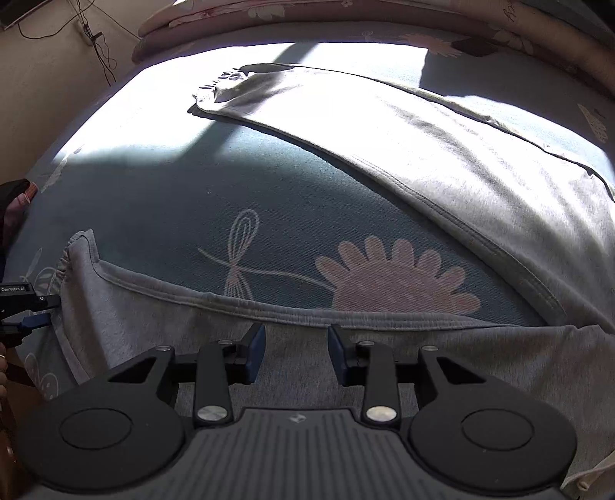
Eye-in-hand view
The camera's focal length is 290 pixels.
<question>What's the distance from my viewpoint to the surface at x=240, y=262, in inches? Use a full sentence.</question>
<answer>The estimated depth of the surface at x=240, y=262 from the camera is 10.1 inches.</answer>
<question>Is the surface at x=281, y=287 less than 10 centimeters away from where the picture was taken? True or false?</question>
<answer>False</answer>
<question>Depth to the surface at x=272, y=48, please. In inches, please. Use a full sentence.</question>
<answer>The camera sees the surface at x=272, y=48 at a depth of 20.3 inches.</answer>
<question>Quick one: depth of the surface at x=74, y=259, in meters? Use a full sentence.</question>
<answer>The surface at x=74, y=259 has a depth from the camera of 0.292 meters.</answer>
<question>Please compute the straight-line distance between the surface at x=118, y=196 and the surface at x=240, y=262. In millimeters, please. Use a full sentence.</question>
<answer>The 3D distance between the surface at x=118, y=196 and the surface at x=240, y=262 comes to 256 millimeters.</answer>
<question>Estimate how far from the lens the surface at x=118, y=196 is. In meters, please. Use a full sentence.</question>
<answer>The range from the camera to the surface at x=118, y=196 is 0.356 meters.</answer>
